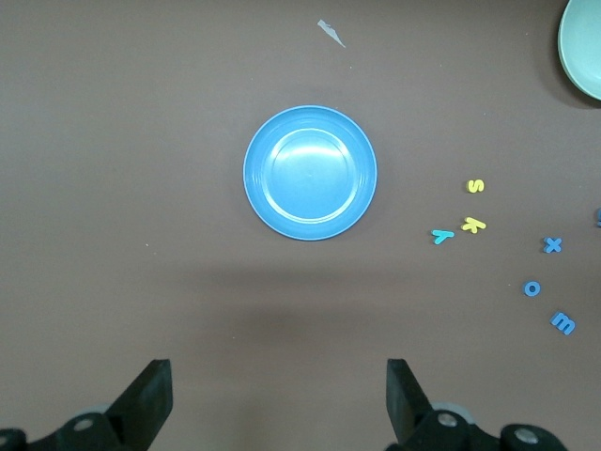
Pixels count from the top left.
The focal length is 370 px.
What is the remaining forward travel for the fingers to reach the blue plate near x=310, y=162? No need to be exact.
The blue plate near x=310, y=162: 40cm.
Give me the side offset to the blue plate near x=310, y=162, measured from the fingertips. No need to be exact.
That's 2cm to the right.
